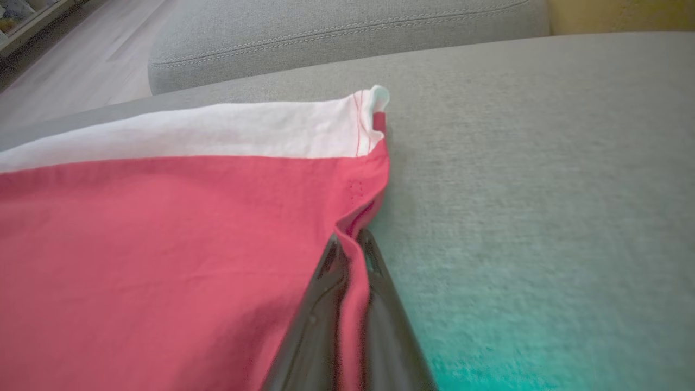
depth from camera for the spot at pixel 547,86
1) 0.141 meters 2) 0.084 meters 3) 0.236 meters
1) 0.141 meters
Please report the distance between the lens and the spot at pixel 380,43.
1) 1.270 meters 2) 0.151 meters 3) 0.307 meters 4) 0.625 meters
3) 0.307 meters
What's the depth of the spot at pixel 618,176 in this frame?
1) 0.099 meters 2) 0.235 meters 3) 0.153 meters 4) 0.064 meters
1) 0.099 meters
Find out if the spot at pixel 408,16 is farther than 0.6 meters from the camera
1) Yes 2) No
2) No
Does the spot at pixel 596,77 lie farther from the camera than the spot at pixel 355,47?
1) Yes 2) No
2) No
